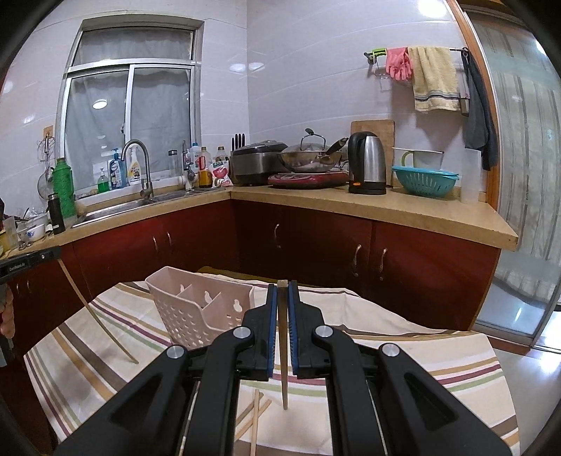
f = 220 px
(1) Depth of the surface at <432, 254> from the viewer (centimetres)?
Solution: ~45.4 centimetres
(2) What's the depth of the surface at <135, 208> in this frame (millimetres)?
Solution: ~747 millimetres
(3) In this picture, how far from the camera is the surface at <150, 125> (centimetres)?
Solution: ~123.7 centimetres
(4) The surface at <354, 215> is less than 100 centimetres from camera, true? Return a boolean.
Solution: true
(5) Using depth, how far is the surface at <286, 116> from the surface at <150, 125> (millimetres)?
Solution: ~1032 millimetres
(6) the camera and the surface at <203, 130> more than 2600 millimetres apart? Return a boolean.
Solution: false
